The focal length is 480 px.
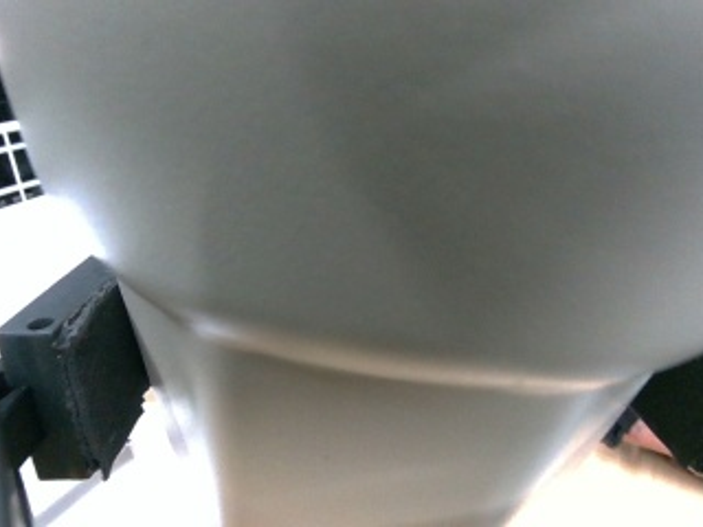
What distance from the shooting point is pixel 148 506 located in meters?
0.325

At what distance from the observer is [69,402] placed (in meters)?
0.068

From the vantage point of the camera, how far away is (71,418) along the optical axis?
69 mm

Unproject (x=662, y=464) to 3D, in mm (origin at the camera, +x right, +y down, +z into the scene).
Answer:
(264, 171, 407)

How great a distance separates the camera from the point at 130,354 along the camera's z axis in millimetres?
81

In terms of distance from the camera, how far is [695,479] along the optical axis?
1.300 ft

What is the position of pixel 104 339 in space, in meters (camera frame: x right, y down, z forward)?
(-0.039, 0.012, 0.074)

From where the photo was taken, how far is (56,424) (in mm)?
70

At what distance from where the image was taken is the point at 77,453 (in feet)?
0.234

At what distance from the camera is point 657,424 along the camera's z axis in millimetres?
82

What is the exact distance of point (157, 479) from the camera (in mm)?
323

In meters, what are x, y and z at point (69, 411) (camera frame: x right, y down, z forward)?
(-0.042, 0.022, 0.069)
